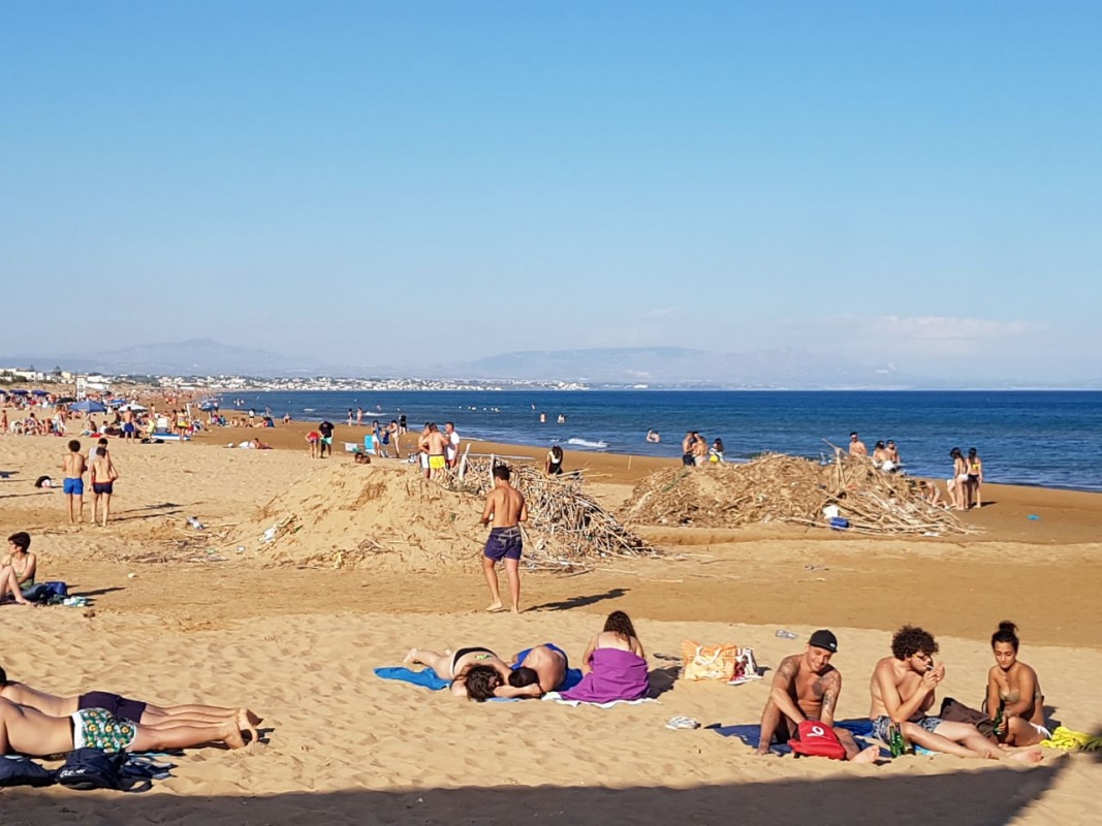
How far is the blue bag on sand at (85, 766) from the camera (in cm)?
611.3
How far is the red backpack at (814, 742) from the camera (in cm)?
750.4
